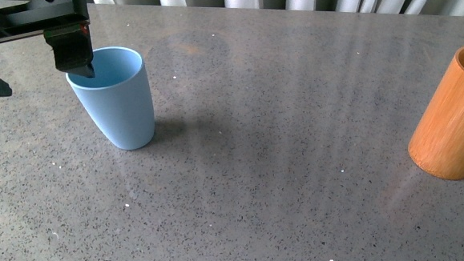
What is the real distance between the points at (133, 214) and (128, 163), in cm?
7.4
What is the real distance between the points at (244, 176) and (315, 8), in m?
0.47
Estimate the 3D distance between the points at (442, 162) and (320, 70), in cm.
24.5
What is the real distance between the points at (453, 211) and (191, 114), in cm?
35.4
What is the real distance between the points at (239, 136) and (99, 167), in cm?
17.8
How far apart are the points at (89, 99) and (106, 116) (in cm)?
2.3
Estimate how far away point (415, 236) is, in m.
0.33
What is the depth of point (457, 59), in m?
0.32
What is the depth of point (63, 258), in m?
0.31
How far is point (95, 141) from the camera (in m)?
0.41
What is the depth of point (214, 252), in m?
0.32
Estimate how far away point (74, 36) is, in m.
0.24
